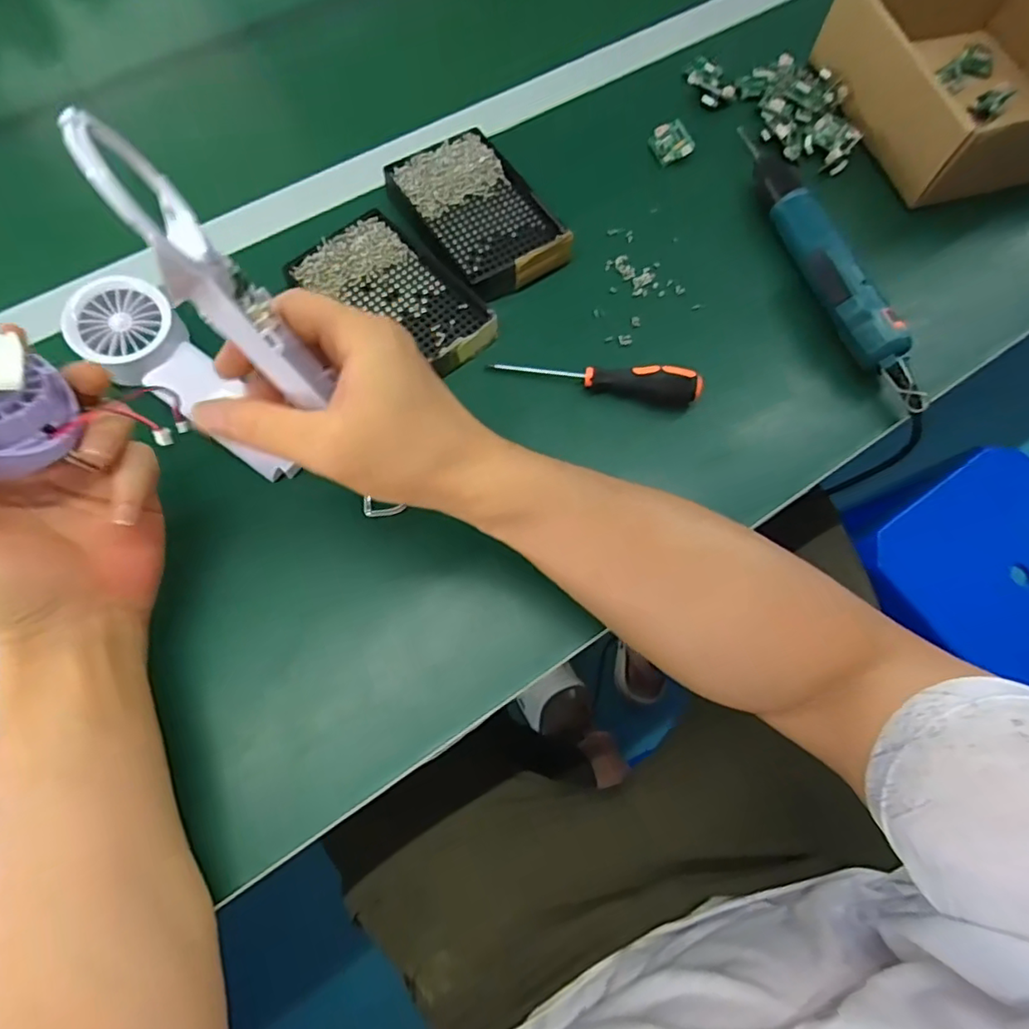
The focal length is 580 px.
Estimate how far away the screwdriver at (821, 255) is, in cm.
43.8
